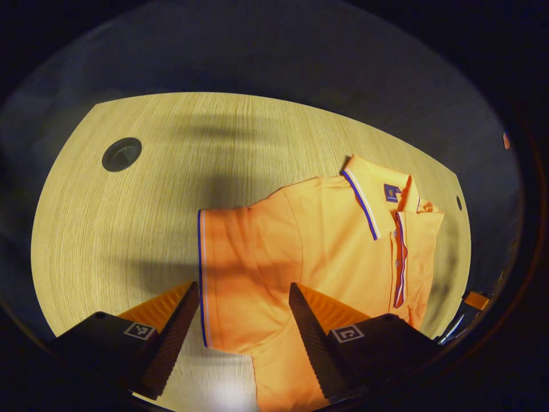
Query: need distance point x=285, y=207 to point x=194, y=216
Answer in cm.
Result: That's roughly 9.7 centimetres.
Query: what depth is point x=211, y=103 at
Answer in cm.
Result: 23.1 centimetres, roughly.
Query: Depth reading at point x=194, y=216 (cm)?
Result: I'd say 17.0 centimetres.
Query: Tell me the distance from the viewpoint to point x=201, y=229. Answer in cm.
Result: Around 16.5 centimetres.
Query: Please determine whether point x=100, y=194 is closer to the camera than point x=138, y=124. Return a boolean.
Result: True
